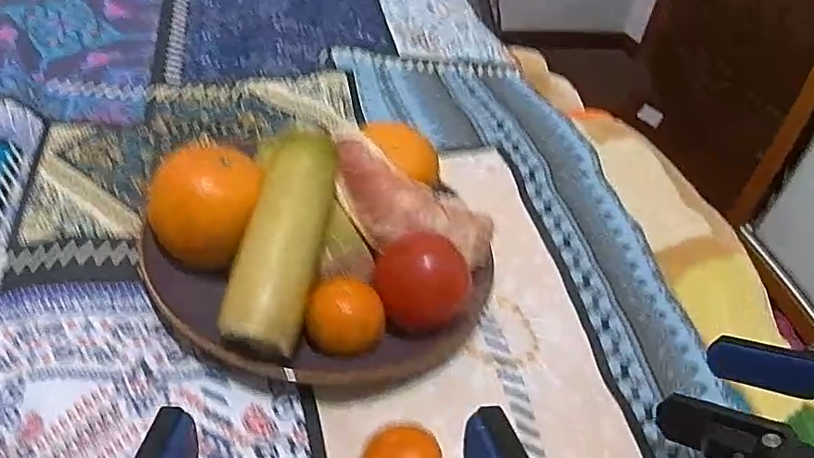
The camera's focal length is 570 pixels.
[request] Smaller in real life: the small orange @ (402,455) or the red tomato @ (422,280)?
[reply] The small orange.
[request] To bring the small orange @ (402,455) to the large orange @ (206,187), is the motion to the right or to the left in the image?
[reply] Left.
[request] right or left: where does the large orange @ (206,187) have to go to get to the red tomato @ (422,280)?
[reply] Right.
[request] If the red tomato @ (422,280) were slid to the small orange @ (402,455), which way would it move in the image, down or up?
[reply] Down.
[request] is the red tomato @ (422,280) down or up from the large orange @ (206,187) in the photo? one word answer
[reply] Down.
